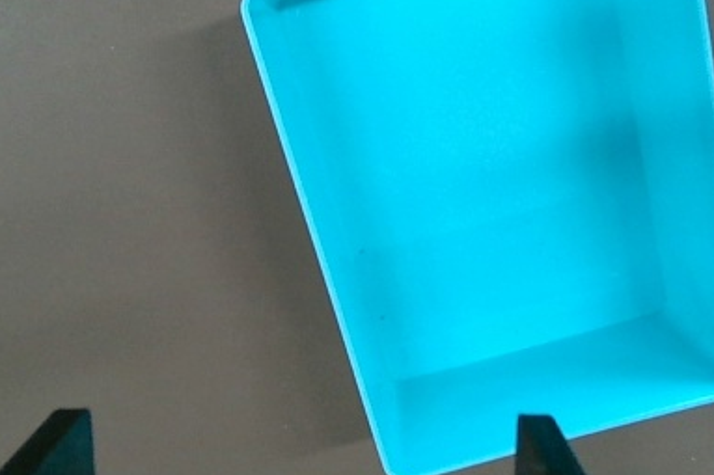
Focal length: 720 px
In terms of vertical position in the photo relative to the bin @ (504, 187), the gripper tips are further down.
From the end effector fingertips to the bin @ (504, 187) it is 34.9cm.
